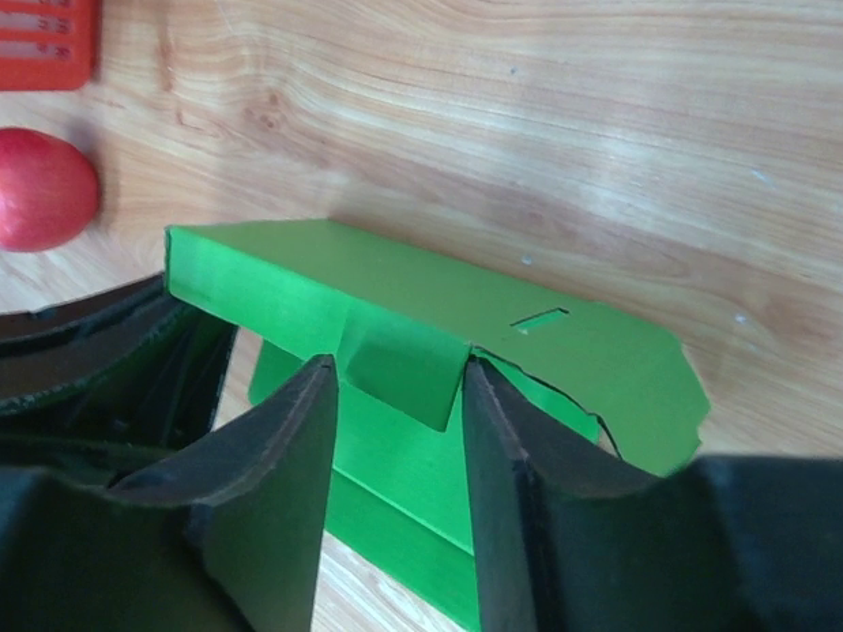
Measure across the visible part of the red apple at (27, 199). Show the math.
Real span ≈ 7.3 cm
Opposite edges: (27, 130), (27, 251)
Span in pixels = 251 - 130 = 121 px
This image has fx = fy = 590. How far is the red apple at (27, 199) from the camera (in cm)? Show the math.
Distance from the camera = focal length * real span / span in pixels = 590 * 7.3 / 121 = 35.6 cm
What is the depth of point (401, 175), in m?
0.234
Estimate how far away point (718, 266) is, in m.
0.169
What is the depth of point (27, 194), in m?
0.340
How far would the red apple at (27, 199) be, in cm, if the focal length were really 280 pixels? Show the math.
Distance from the camera = focal length * real span / span in pixels = 280 * 7.3 / 121 = 16.9 cm
